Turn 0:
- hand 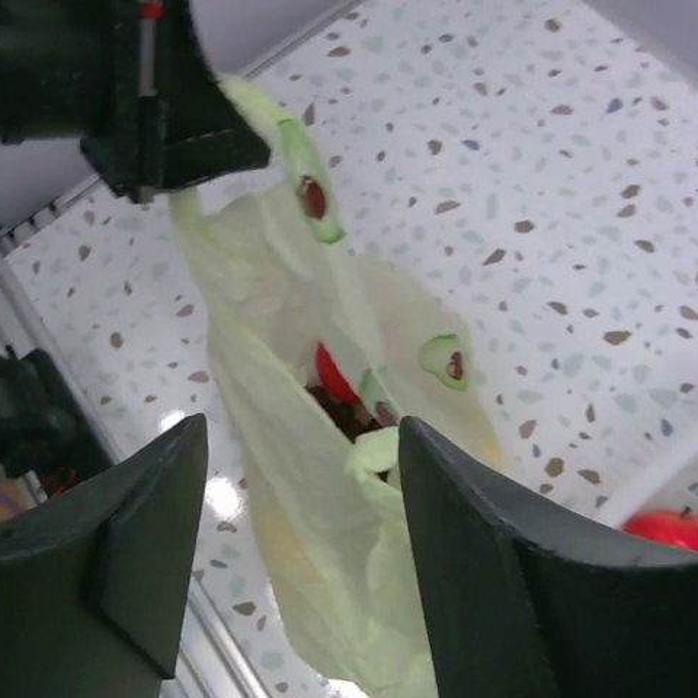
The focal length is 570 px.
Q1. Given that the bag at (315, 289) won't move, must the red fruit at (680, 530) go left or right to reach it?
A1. left

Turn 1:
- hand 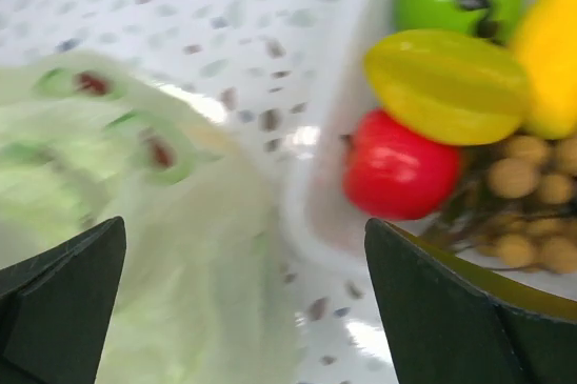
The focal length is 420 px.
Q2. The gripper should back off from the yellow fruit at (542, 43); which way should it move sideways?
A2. left

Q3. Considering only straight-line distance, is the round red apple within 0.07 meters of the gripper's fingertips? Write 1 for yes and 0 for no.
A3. 0

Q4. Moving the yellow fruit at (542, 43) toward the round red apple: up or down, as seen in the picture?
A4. down

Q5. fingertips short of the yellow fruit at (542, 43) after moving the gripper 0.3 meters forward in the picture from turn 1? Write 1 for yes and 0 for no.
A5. 0

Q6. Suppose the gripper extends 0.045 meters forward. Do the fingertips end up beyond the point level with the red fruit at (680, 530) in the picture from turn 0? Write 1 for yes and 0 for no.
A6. 0

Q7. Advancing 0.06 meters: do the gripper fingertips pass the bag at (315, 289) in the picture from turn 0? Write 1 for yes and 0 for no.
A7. 0

